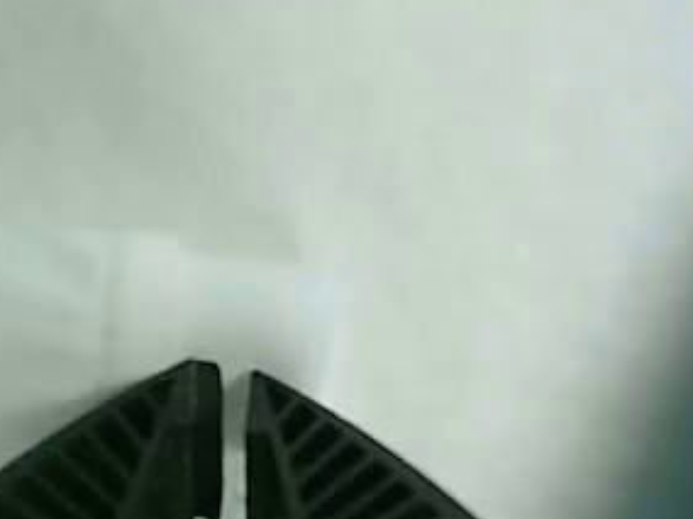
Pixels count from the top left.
- Who's farther from the camera here, the spot at (435, 498) or the spot at (601, 510)?
- The spot at (601, 510) is the farther one.
- At what distance from the camera does the spot at (486, 493) appear in centimeters?
- Close to 13.7 centimetres.
- How far is the spot at (486, 493) located from the spot at (262, 257) in centimeters?
- The distance is about 4.0 centimetres.
- From the camera, how far is the spot at (176, 120) in centimeters?
- Somewhere near 12.5 centimetres.
- 7 centimetres — is the spot at (298, 283) closer than that to the camera?
- nope
- What's the 3D distance the spot at (298, 283) to the spot at (601, 510) in centimeters?
- ~4.7 centimetres
